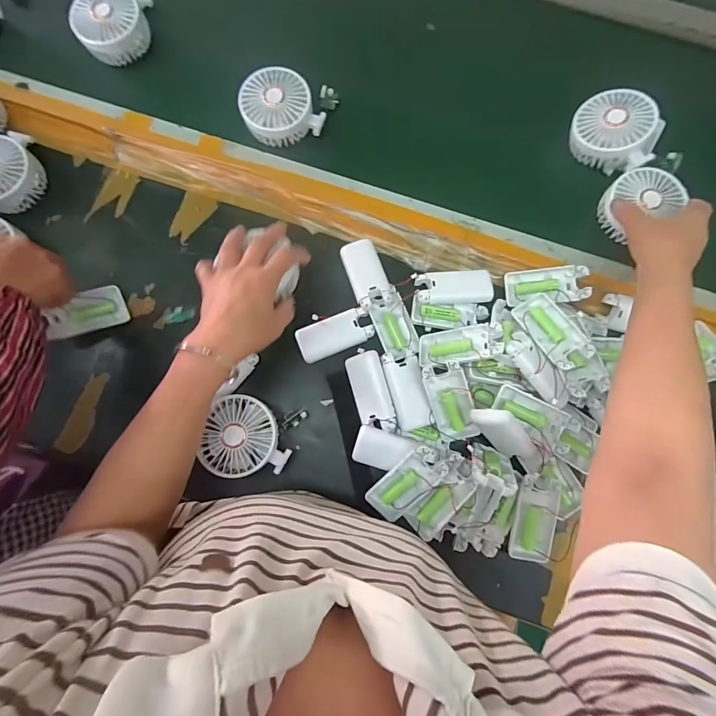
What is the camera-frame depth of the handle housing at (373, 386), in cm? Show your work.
Edge pixels: (364, 351), (387, 431)
Physical size parallel to the image plane ≈ 9.8 cm
Apparent size = √((387 - 364)² + (431 - 351)²) = 83 px
Focal length ≈ 380 px
Distance from the camera = focal length · physical size / apparent size = 380 · 9.8 / 83 = 44.9 cm
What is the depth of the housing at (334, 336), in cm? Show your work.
Edge pixels: (301, 355), (373, 326)
Physical size parallel to the image plane ≈ 9.5 cm
Apparent size = √((373 - 301)² + (355 - 326)²) = 78 px
Distance from the camera = focal length · physical size / apparent size = 380 · 9.5 / 78 = 46.3 cm
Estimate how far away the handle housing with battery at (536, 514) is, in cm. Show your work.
Edge pixels: (540, 476), (524, 560)
Physical size parallel to the image plane ≈ 9.6 cm
Apparent size = √((540 - 524)² + (560 - 476)²) = 86 px
Distance from the camera = focal length · physical size / apparent size = 380 · 9.6 / 86 = 42.4 cm
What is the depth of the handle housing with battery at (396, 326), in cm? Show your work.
Edge pixels: (377, 289), (406, 356)
Physical size parallel to the image plane ≈ 8.9 cm
Apparent size = √((406 - 377)² + (356 - 289)²) = 73 px
Distance from the camera = focal length · physical size / apparent size = 380 · 8.9 / 73 = 46.3 cm
